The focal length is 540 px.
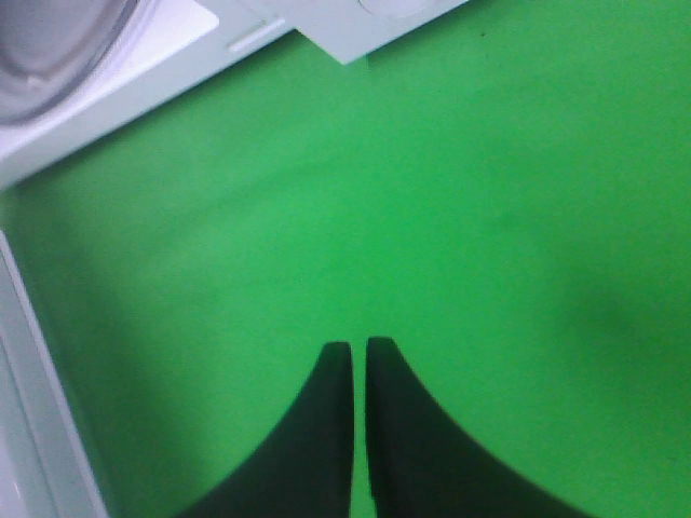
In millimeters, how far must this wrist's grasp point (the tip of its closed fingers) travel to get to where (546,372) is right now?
109

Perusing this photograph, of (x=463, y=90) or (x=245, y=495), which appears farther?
(x=463, y=90)

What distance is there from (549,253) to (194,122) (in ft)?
0.672

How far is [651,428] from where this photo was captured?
18.2cm

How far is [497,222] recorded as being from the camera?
21.7 centimetres

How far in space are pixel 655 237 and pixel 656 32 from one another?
0.253 feet

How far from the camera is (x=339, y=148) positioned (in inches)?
10.18

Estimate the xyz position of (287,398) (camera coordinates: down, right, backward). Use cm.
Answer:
(7.3, -2.7, -24.8)

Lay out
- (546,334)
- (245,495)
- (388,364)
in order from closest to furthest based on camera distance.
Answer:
(245,495) → (388,364) → (546,334)

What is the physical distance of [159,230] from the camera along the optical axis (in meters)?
0.306

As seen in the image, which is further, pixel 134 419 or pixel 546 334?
pixel 134 419

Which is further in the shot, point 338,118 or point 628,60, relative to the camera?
point 338,118

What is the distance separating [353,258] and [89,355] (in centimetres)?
18.0

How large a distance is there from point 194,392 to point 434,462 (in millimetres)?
225

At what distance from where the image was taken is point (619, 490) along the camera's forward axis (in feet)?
0.601

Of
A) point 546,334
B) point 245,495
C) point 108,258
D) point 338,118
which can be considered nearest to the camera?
point 245,495

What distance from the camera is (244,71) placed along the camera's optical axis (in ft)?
0.972

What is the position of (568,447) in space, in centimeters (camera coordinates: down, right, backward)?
(7.3, 7.8, -19.2)

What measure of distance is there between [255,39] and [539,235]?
0.148 meters

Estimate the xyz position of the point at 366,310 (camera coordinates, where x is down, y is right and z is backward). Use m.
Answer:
(0.031, 0.009, -0.237)

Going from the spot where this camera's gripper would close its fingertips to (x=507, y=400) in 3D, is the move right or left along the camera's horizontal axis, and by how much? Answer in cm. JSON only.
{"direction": "right", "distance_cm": 6.1}

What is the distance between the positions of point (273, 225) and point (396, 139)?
0.243 ft

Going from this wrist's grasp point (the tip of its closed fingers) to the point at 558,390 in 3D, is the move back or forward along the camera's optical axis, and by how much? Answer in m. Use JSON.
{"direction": "forward", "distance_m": 0.076}

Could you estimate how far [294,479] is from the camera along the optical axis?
0.066 meters

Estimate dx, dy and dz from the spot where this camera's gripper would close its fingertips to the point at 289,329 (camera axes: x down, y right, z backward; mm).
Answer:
(11, -26, -132)

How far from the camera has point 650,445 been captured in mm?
181

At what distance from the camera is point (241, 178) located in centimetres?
28.4
